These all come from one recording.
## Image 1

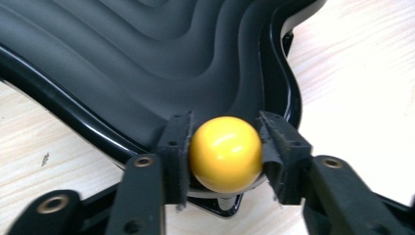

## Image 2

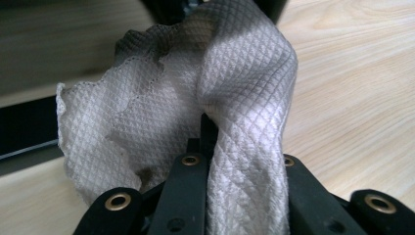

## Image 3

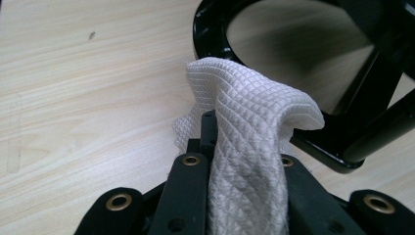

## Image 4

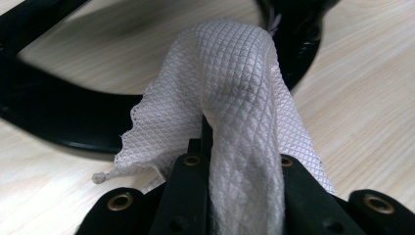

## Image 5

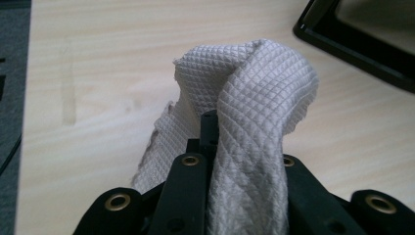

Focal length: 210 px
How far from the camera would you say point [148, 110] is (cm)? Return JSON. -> {"result_cm": 17.2}
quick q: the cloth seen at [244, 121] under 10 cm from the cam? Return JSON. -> {"result": true}
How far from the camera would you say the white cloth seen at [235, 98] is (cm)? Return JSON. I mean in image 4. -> {"result_cm": 7.7}
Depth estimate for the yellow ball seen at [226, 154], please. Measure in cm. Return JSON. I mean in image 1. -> {"result_cm": 8.2}
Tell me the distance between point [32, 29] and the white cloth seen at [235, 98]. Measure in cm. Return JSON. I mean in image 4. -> {"result_cm": 19.8}
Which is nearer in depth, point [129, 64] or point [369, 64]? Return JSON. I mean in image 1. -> {"result": "point [129, 64]"}
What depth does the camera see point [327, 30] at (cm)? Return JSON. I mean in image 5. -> {"result_cm": 21.1}
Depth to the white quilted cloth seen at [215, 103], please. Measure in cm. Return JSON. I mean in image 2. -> {"result_cm": 8.0}
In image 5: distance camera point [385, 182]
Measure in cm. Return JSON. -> {"result_cm": 16.5}
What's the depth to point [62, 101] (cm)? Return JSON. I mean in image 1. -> {"result_cm": 10.7}
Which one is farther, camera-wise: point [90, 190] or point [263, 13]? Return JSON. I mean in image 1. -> {"result": "point [90, 190]"}
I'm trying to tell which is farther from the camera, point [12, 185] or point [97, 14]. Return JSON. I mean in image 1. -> {"result": "point [12, 185]"}
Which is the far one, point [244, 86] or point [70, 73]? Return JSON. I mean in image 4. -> {"result": "point [70, 73]"}
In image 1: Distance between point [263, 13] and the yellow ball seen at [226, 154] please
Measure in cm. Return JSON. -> {"result_cm": 13.6}
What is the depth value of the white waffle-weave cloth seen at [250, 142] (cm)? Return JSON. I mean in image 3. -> {"result_cm": 7.2}
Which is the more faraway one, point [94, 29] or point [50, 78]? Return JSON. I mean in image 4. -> {"result": "point [94, 29]"}
